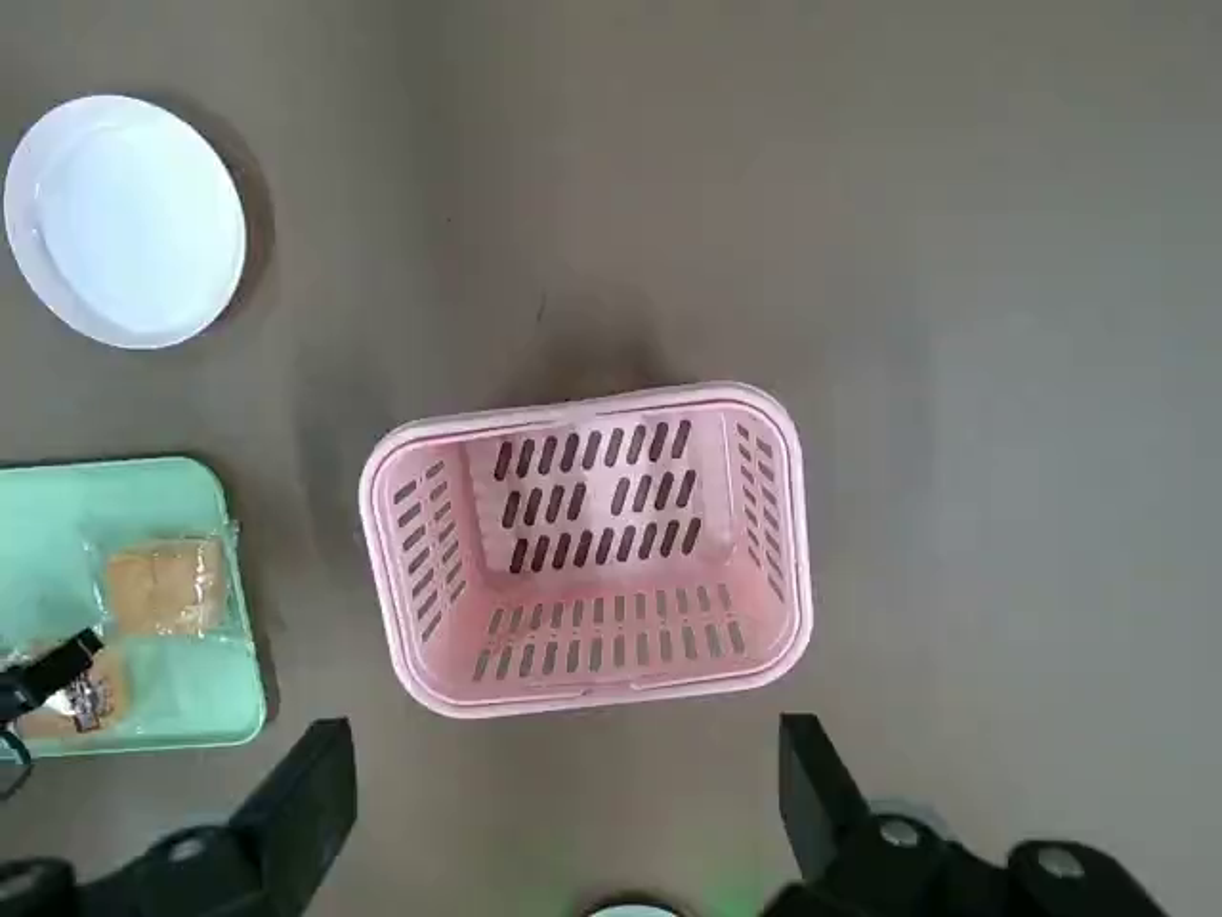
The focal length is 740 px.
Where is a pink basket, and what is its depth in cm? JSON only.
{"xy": [600, 553], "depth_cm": 62.5}
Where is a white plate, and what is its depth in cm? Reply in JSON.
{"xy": [125, 224], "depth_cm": 57.4}
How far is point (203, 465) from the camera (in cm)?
61.3
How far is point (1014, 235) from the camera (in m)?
0.557
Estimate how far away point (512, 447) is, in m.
0.606
